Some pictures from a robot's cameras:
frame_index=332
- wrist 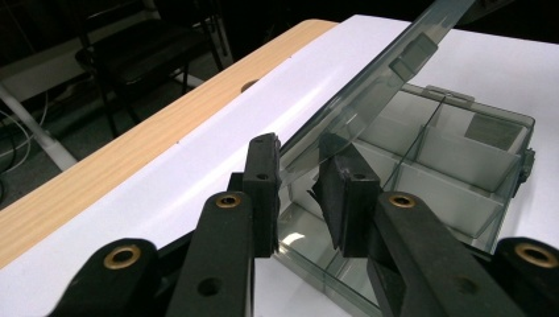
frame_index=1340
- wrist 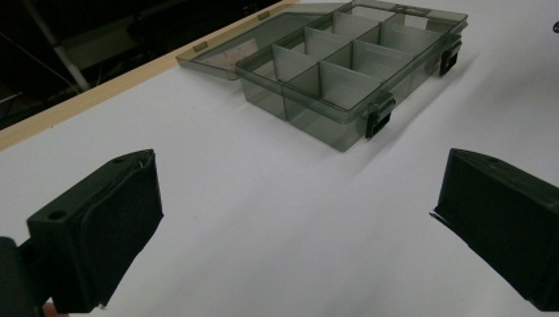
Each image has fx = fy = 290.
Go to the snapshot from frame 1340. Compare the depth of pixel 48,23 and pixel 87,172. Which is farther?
Pixel 48,23.

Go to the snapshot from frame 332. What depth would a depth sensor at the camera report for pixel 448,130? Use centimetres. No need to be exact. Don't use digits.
Twenty-six centimetres.

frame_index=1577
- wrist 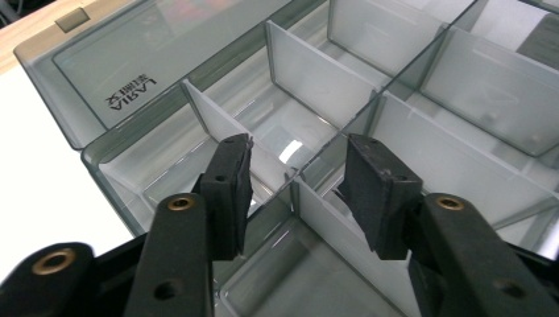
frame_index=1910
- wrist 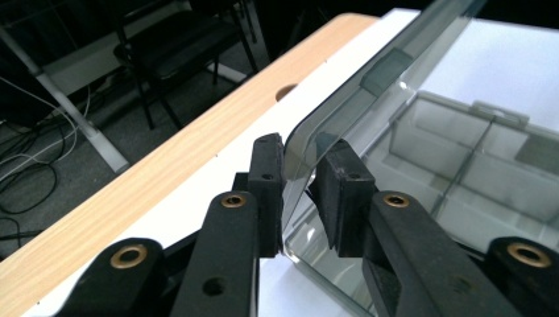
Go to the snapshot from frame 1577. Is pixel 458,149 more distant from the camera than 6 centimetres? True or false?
True.

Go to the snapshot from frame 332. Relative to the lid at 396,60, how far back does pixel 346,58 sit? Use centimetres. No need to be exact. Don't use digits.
Twenty-nine centimetres.

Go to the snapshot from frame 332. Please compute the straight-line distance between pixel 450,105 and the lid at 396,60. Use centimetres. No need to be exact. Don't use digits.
Eighteen centimetres.

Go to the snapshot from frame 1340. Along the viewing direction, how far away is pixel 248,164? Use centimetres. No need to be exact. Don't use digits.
Twenty-three centimetres.

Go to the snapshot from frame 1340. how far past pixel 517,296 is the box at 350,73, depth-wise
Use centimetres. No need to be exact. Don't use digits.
Nine centimetres.

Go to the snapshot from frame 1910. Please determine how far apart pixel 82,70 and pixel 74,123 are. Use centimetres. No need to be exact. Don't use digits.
Forty centimetres.

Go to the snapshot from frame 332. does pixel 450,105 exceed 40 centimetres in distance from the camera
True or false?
False.

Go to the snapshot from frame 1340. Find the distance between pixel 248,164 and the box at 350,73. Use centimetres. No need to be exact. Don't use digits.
Eleven centimetres.

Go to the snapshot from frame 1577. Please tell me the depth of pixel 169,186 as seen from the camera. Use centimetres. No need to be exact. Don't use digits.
Fourteen centimetres.

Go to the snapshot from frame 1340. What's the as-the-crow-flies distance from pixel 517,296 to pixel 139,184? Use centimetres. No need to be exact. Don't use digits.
Eighteen centimetres.

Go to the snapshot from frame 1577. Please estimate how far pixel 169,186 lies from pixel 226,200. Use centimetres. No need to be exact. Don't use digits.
Nine centimetres.

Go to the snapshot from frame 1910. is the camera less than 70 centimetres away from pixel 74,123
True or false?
False.

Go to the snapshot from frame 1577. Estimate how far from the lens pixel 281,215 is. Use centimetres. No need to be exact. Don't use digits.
Eleven centimetres.

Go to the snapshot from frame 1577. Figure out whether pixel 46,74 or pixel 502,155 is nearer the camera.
Pixel 502,155.

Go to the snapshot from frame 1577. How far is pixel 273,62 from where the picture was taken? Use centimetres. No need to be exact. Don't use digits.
Fifteen centimetres.

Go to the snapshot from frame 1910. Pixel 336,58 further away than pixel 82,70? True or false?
False.

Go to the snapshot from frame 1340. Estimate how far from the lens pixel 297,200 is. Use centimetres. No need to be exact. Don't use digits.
Twenty centimetres.

